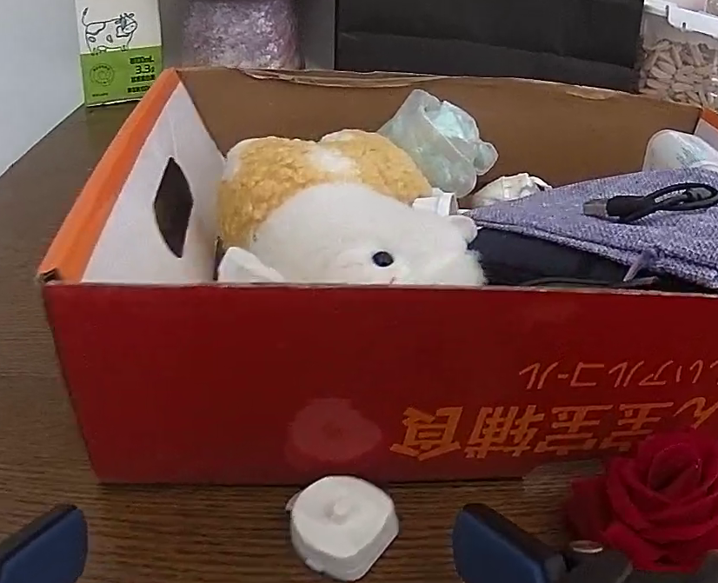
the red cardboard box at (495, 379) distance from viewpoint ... 16.3 cm
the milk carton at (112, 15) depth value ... 48.8 cm
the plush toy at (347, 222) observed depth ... 21.9 cm
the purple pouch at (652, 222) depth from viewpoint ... 22.0 cm
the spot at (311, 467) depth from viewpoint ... 17.7 cm
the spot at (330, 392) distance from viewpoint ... 16.0 cm
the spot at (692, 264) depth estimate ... 19.2 cm
